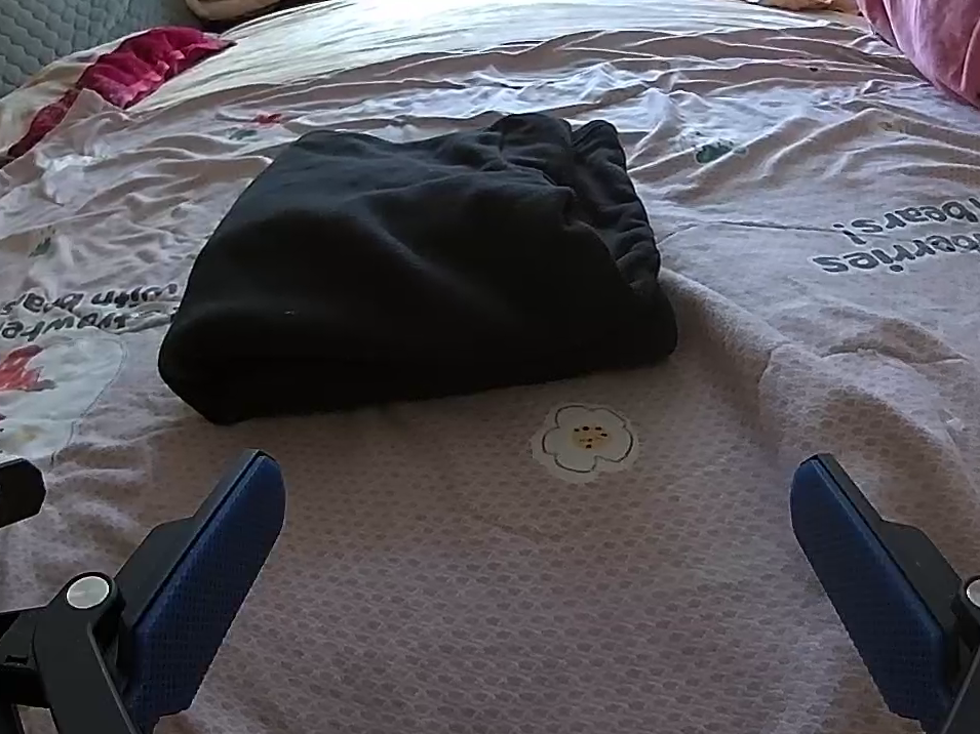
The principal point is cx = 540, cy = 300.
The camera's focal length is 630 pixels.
Hey, could you tell me where the printed flower sits relative to the gripper camera? Give me x, y, z in cm, with the axes defined as x right, y forward, z up.
=> (1.6, 20.3, -5.1)
